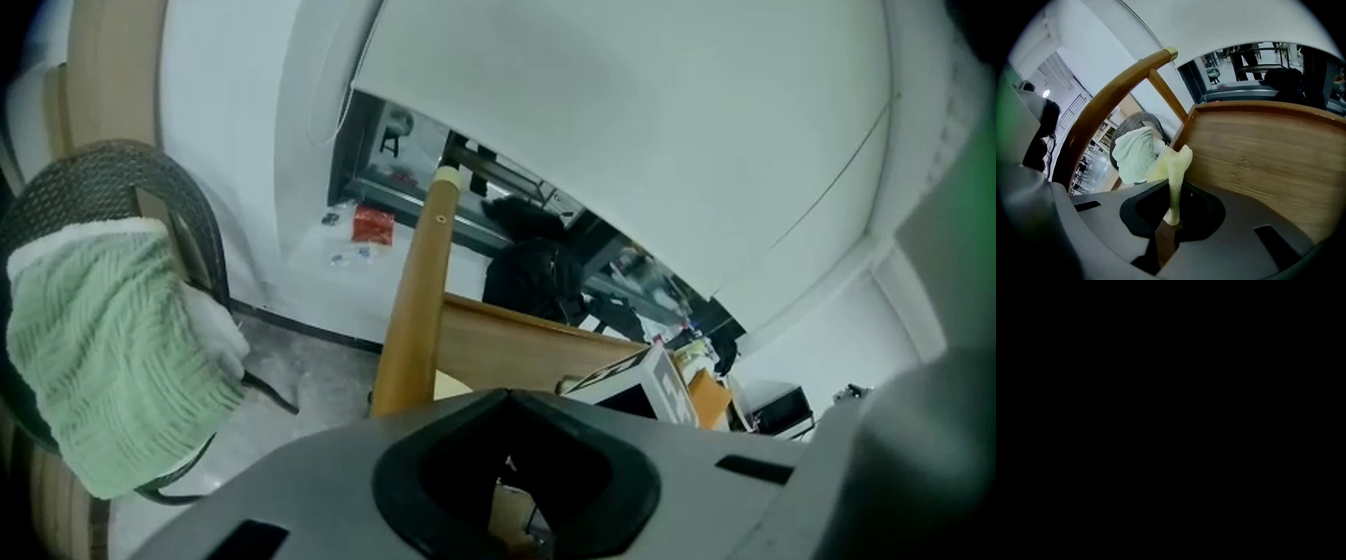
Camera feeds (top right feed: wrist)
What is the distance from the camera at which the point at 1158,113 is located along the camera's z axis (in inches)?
25.08

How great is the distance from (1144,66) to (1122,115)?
54.14 inches

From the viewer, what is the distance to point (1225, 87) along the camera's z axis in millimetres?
625

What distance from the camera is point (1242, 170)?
7.3 centimetres

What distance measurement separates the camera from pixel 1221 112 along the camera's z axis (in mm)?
132

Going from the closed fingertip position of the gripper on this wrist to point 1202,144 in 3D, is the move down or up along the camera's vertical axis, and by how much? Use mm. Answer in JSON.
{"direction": "up", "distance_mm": 45}

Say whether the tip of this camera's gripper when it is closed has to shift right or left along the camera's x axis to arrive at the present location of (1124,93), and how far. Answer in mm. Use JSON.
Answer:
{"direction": "left", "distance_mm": 52}

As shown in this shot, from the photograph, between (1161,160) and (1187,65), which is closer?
(1161,160)

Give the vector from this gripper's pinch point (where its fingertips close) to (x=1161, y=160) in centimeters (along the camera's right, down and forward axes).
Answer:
(-1.4, -2.0, 2.6)

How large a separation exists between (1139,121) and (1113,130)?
1.620 meters

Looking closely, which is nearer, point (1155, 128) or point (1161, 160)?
point (1161, 160)

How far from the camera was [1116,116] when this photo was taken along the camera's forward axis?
1231mm

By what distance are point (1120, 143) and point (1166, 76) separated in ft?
1.889

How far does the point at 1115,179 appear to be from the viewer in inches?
43.17

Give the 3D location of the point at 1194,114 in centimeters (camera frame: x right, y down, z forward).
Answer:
(4.0, -5.0, 15.8)

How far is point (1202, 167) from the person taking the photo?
10.3 centimetres

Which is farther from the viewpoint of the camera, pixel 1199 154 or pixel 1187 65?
pixel 1187 65

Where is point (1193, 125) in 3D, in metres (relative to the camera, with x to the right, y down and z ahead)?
(0.037, -0.027, 0.154)

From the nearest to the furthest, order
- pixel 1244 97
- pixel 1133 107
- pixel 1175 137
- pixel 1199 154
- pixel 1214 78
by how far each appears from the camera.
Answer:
pixel 1199 154 → pixel 1175 137 → pixel 1244 97 → pixel 1133 107 → pixel 1214 78

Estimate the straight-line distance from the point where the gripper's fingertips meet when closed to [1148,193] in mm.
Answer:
44

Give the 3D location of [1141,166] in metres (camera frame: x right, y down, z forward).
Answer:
(-0.179, 0.144, 0.424)

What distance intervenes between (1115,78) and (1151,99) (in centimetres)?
50.2

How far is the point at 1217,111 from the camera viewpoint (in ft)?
0.450

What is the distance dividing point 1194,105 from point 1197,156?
0.111 m

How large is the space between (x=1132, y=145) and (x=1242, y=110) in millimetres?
574

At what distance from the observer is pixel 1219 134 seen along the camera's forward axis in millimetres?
114

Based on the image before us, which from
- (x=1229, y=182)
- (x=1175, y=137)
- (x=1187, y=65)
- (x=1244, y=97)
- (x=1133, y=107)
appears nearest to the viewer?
(x=1229, y=182)
